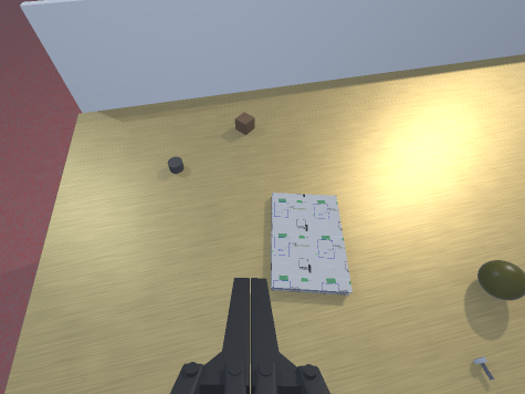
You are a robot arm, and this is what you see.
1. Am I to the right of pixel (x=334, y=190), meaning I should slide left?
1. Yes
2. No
2
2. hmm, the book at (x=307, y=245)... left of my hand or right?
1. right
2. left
1
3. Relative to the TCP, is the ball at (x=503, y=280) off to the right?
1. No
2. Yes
2
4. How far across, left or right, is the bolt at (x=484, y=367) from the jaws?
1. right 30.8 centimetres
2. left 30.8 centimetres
1
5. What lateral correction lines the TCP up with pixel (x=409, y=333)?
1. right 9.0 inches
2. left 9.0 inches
1
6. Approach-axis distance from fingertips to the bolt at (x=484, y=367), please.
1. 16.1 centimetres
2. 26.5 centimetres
1
